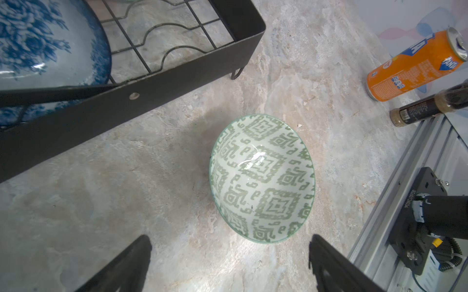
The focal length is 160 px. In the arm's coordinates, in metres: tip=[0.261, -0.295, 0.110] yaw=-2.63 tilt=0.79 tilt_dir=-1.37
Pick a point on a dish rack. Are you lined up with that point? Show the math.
Dish rack: at (114, 101)
Spot straight below the gripper: (202, 222)
Gap right in the picture ~ -0.082 m
Gap up in the picture ~ 0.092 m
Picture right, in the arm's axes = (cos(yaw), sin(yaw)) = (cos(-2.63), sin(-2.63)) = (-0.872, -0.490)
Picture up, in the arm's axes = (-sin(yaw), cos(yaw)) = (0.490, -0.872)
Move = gap right * picture right + gap up * picture up = -0.082 * (-0.872, -0.490) + 0.092 * (0.490, -0.872) = (0.117, -0.040) m
Goal = tip + move = (0.261, -0.295) + (0.117, -0.040) = (0.378, -0.335) m
Length of the move = sqrt(0.117**2 + (-0.040)**2) = 0.124 m
Lined up (within 0.02 m)? 0.124 >= 0.02, so no
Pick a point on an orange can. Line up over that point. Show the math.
Orange can: at (416, 66)
Spot straight below the gripper: (202, 222)
Gap right in the picture ~ 0.330 m
Gap up in the picture ~ 0.217 m
Picture right, in the arm's axes = (cos(yaw), sin(yaw)) = (cos(-2.63), sin(-2.63)) = (-0.872, -0.490)
Picture up, in the arm's axes = (-sin(yaw), cos(yaw)) = (0.490, -0.872)
Move = gap right * picture right + gap up * picture up = 0.330 * (-0.872, -0.490) + 0.217 * (0.490, -0.872) = (-0.181, -0.351) m
Goal = tip + move = (0.261, -0.295) + (-0.181, -0.351) = (0.080, -0.646) m
Length of the move = sqrt((-0.181)**2 + (-0.351)**2) = 0.395 m
Lined up to begin with (within 0.02 m)? 0.395 >= 0.02, so no
